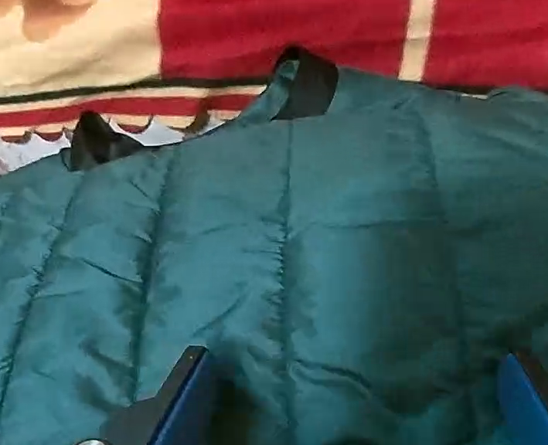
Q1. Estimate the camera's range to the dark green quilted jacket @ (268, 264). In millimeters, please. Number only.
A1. 154

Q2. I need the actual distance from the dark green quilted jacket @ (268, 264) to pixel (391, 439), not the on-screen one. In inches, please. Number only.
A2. 2.6

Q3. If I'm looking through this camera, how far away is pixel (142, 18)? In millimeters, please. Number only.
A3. 256

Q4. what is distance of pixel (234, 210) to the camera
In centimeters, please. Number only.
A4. 17.4

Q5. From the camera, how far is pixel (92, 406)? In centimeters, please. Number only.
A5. 13.5

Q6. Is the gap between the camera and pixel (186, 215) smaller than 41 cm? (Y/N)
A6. Y

